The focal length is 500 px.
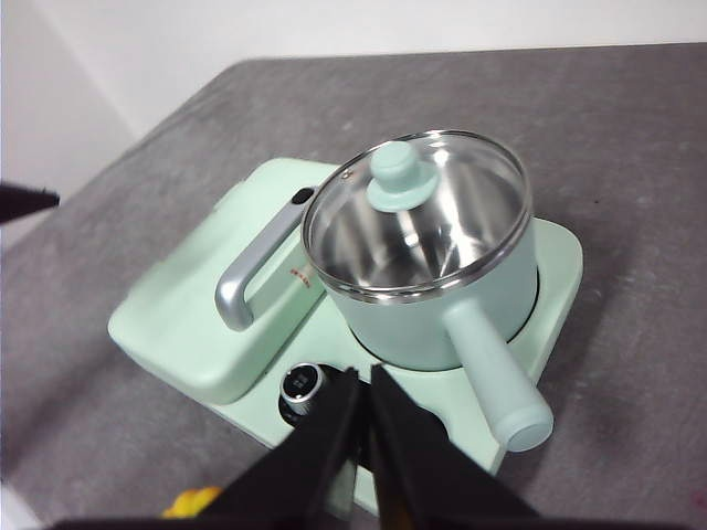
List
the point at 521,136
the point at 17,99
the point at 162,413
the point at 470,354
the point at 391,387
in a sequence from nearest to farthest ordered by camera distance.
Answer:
the point at 391,387 < the point at 470,354 < the point at 162,413 < the point at 521,136 < the point at 17,99

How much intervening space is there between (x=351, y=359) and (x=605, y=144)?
1.195 ft

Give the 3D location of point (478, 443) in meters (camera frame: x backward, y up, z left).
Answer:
(-0.305, -0.110, -0.071)

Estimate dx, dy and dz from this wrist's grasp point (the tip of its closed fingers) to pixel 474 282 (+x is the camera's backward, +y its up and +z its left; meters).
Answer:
(-0.166, 0.019, -0.064)

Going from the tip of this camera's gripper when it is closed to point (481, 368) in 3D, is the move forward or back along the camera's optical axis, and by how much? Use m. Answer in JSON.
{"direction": "forward", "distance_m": 0.148}

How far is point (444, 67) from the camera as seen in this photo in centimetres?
75.3

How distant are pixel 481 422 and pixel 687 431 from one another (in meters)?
0.14

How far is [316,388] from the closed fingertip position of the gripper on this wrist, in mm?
233

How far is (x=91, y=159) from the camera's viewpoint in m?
1.46

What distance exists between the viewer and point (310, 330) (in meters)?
0.41

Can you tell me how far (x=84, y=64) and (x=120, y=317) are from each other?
1.23 metres

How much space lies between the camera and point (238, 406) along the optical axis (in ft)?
1.24

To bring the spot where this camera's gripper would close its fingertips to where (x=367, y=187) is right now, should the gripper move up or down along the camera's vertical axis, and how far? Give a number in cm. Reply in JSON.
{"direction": "up", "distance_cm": 8.5}

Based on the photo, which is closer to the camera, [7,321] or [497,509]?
[497,509]

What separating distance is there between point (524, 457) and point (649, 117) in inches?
15.61

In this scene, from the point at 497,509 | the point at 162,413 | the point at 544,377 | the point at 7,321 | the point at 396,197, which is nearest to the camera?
the point at 497,509

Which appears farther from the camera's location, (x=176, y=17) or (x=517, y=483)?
(x=176, y=17)

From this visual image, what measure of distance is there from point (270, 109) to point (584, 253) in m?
0.59

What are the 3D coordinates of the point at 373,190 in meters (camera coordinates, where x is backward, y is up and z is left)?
(-0.329, 0.048, -0.008)

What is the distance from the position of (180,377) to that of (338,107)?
1.720ft

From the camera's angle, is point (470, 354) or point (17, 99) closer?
point (470, 354)

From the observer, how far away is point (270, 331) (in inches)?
15.44

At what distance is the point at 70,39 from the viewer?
133.2 cm

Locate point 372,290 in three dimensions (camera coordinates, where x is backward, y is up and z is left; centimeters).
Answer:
(-29.5, -1.6, -0.6)

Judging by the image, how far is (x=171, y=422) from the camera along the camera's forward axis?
0.46 metres

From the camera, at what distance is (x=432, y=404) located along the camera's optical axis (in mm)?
332

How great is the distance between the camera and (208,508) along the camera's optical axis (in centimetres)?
6.9
